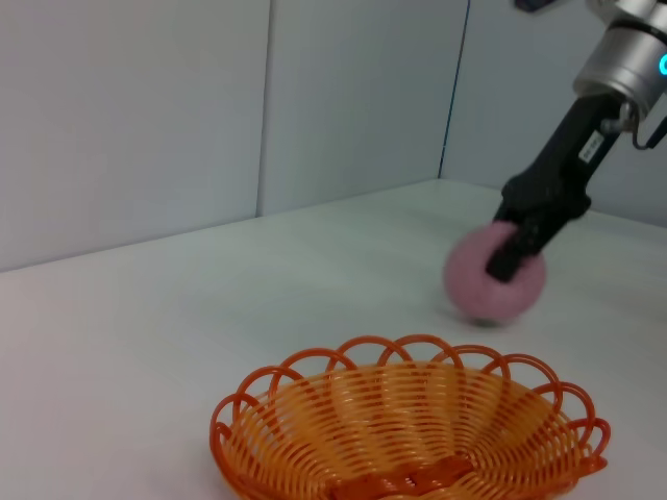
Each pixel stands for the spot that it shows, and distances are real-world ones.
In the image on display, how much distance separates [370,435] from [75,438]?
0.441 ft

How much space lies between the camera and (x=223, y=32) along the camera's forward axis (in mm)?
548

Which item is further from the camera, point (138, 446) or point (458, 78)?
point (458, 78)

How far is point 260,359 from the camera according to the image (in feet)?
1.228

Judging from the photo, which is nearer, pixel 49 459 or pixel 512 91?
pixel 49 459

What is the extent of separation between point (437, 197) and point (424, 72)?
0.160 m

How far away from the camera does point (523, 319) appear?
46.9cm

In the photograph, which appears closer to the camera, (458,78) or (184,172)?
(184,172)

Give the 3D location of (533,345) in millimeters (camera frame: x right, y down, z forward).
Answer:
(139, 62, 430)

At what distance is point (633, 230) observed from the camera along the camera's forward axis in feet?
2.455

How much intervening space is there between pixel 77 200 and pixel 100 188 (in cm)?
2.1

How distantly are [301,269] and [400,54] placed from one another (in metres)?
0.363

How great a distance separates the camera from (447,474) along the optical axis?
28.3 centimetres

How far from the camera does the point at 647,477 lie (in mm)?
305

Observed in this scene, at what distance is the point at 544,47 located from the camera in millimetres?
818

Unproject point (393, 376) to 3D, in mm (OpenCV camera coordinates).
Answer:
(33, 61, 311)

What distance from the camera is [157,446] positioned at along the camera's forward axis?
29.2 cm

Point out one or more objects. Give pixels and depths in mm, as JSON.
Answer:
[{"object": "peach", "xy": [487, 279], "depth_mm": 434}, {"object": "basket", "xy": [406, 431], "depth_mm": 299}]
